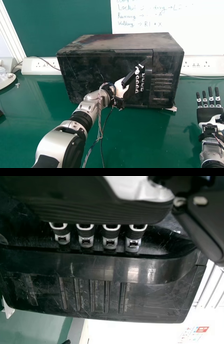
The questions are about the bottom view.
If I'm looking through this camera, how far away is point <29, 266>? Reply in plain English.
Seen from the camera, point <29, 266> lies at a depth of 15.3 centimeters.
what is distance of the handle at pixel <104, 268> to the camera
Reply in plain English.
The range from the camera to the handle at pixel <104, 268> is 14.9 centimeters.
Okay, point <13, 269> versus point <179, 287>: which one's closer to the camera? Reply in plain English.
In the depth comparison of point <13, 269> and point <179, 287>, the closer one is point <13, 269>.
